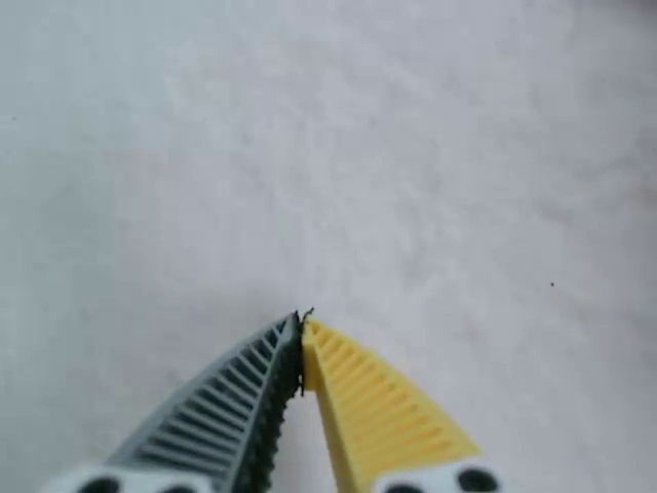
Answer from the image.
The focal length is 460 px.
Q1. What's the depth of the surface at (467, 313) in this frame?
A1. About 15.9 centimetres from the camera.

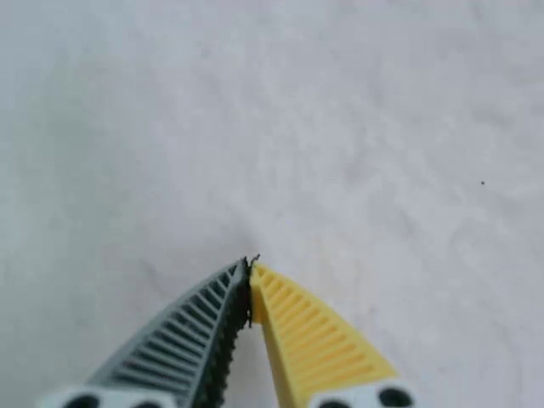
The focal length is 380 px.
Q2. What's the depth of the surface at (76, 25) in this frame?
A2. About 20.5 centimetres from the camera.

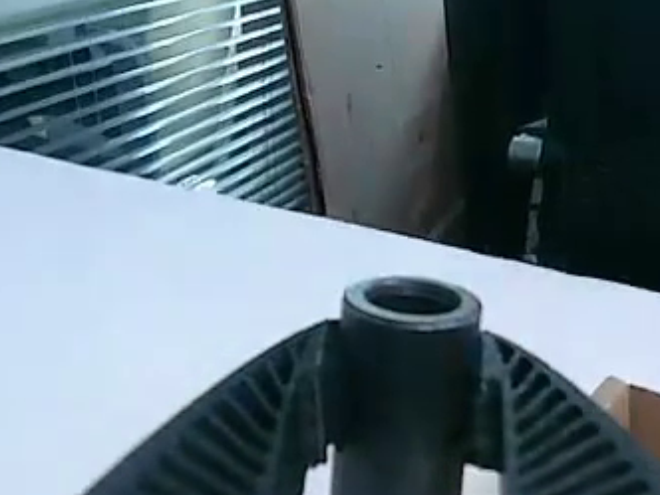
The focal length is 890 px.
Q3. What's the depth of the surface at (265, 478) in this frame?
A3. About 10.0 centimetres from the camera.

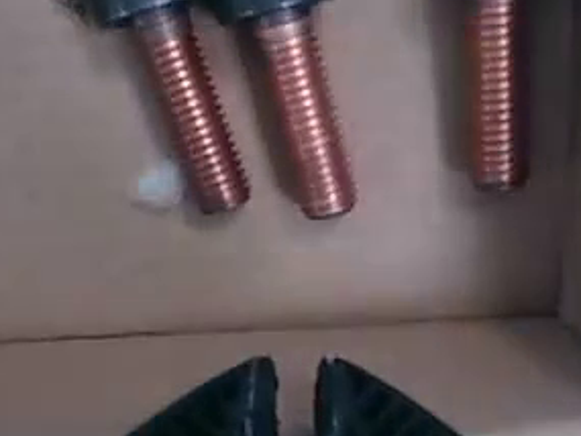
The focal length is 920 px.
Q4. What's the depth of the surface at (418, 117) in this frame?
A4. About 15.5 centimetres from the camera.

